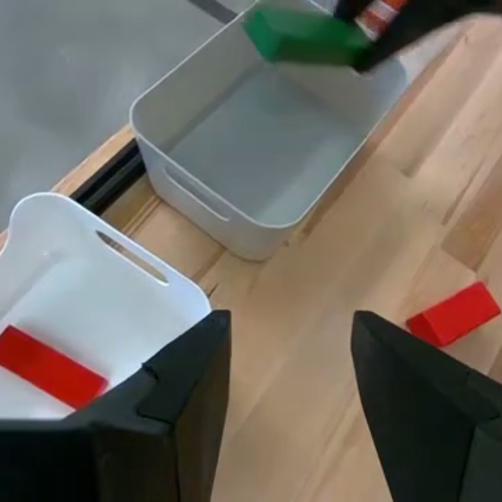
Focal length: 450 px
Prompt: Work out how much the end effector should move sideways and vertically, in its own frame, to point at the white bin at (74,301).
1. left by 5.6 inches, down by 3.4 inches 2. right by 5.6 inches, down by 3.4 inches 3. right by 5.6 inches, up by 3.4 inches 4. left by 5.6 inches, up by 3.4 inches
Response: 1

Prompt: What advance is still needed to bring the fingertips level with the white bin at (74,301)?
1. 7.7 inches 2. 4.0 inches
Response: 1

